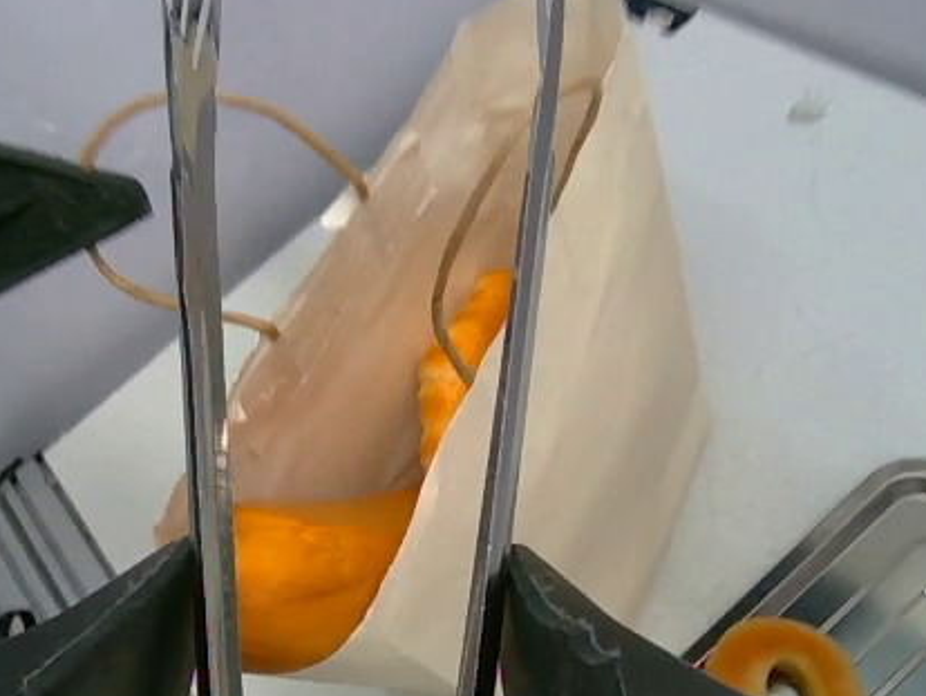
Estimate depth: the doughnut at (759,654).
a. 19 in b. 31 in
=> a. 19 in
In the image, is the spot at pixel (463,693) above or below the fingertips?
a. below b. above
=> a. below
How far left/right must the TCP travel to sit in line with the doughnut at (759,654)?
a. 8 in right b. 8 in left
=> a. 8 in right
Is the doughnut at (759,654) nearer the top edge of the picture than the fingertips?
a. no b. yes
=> a. no
